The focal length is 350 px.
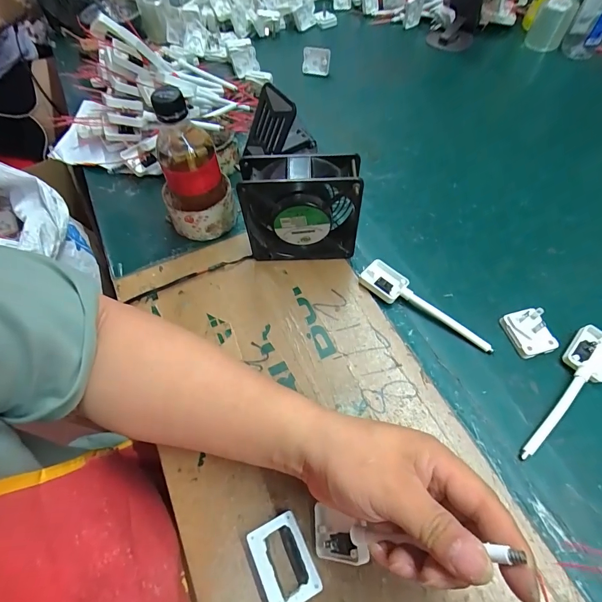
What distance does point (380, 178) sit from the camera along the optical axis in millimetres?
495

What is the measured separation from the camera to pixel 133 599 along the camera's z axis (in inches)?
8.79

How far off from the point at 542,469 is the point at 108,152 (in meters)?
0.650

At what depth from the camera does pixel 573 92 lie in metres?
0.617

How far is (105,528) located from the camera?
23.9cm

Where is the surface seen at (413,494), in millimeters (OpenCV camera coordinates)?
(64, 111, 200)

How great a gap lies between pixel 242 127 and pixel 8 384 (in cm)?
46.4

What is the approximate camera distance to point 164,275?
1.359 ft

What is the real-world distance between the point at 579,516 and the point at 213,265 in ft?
1.372

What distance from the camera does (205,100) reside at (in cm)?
51.5

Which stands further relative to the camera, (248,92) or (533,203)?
(248,92)

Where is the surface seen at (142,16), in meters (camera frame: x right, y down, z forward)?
(-0.309, -0.556, 0.683)

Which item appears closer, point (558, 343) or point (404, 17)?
point (558, 343)

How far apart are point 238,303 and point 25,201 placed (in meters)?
0.331

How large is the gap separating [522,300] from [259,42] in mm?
691

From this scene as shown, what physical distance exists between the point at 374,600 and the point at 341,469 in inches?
5.35

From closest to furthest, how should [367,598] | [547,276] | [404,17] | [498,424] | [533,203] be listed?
[367,598] < [498,424] < [547,276] < [533,203] < [404,17]

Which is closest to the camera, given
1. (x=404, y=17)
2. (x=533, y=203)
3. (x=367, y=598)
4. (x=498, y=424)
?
(x=367, y=598)

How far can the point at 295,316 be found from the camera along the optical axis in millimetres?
387

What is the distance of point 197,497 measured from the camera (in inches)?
11.85

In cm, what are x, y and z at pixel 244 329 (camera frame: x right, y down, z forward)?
(-6.1, 3.0, 37.9)

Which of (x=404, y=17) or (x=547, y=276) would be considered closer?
(x=547, y=276)

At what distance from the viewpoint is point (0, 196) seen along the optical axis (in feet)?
1.937
